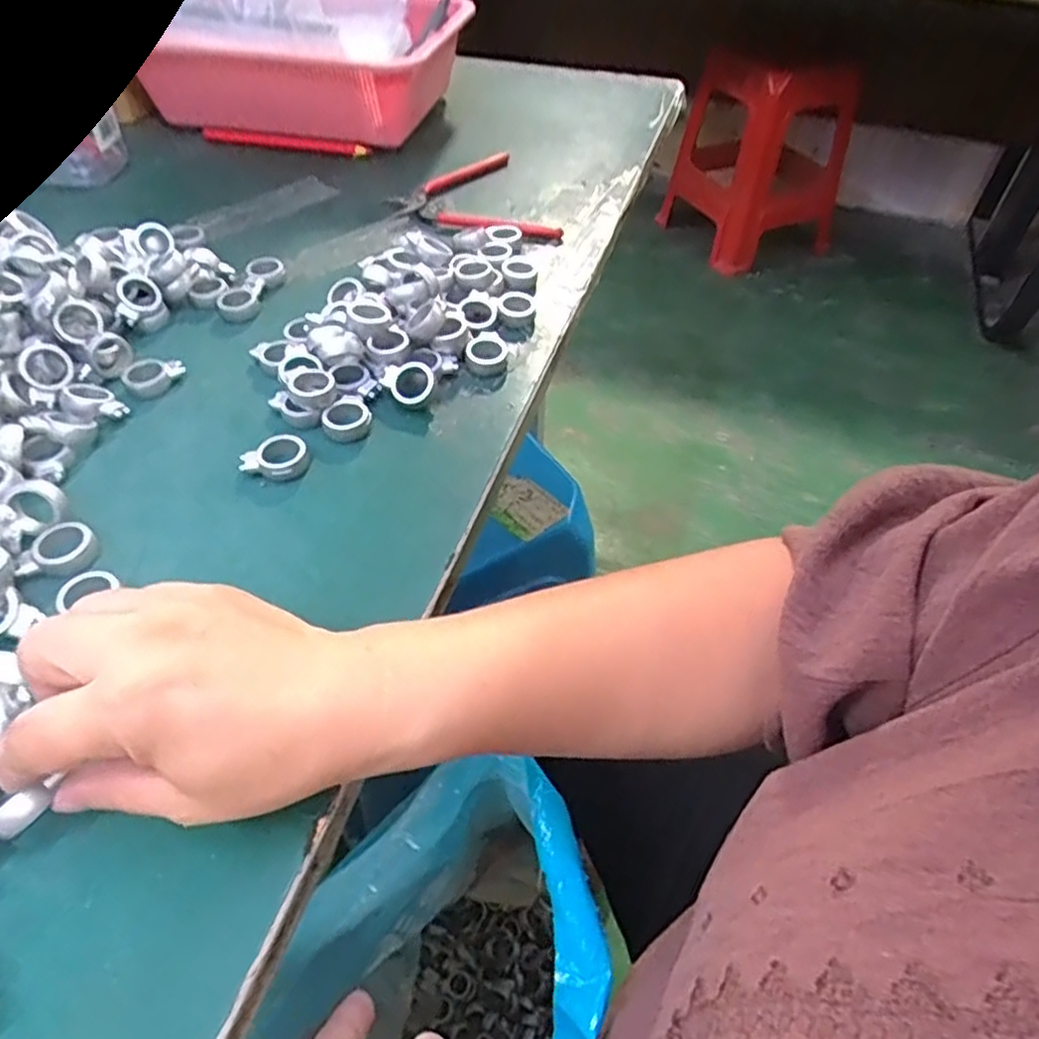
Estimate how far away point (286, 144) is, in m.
0.640
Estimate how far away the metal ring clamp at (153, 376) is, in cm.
41.6
